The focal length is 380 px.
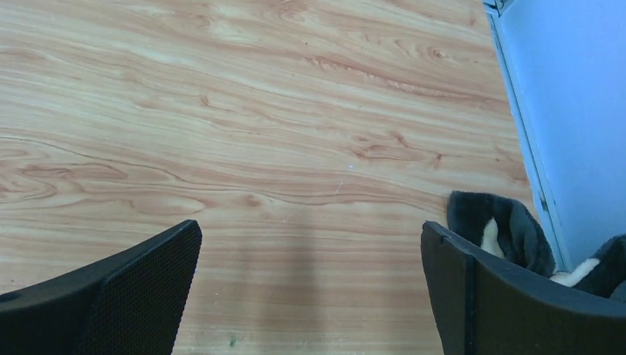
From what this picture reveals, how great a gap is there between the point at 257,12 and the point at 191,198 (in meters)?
0.179

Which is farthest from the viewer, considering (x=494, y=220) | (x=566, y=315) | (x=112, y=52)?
(x=494, y=220)

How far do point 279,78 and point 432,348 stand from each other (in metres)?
0.231

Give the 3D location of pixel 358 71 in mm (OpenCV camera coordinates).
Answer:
(41, -95, 336)

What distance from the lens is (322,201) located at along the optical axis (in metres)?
0.273

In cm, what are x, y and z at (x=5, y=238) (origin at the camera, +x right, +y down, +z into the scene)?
(-16.4, 3.3, 20.4)

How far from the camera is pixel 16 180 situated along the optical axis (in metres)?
0.217

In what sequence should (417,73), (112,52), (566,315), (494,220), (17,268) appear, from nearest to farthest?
(566,315), (17,268), (112,52), (494,220), (417,73)

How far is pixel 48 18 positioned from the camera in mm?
262

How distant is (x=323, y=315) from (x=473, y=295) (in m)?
0.159

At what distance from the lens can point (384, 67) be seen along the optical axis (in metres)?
0.349

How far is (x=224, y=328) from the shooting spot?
219 mm

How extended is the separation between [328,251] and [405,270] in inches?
2.38

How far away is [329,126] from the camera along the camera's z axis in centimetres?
30.2

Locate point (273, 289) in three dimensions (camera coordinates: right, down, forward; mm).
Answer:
(-24, 71, 237)

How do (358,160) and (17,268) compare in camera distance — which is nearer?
(17,268)

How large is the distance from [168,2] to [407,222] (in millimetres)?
255

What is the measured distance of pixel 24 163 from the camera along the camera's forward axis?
0.728 feet

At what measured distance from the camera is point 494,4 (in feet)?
1.641

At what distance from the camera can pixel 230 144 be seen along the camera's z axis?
0.880 feet

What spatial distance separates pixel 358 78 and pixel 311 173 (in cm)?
10.9

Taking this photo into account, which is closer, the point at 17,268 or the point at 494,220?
the point at 17,268
